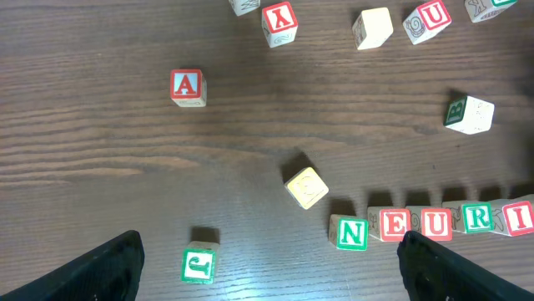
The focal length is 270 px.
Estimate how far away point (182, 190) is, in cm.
28.4
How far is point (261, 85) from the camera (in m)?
0.301
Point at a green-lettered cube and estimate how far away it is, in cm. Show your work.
Position in the image: (201, 256)
Opposite edges: (183, 261), (216, 264)
Apparent span = sqrt((216 - 183)^2 + (264 - 261)^2) = 33 px
Real span: about 3.0 cm
Depth = focal length * real span / apparent span = 270 * 3.0 / 33 = 24.5 cm
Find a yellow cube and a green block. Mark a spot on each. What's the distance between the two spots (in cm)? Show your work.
Yellow cube: at (306, 187), depth: about 26.0 cm
Green block: at (477, 214), depth: about 25.9 cm
Offset in the image plane: about 16.7 cm
Depth offset = 26.0 - 25.9 = 0.1 cm
Total distance = sqrt(offset in the image plane^2 + depth offset^2) = sqrt(16.7^2 + 0.1^2) = 16.7 cm
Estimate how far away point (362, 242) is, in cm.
25.7
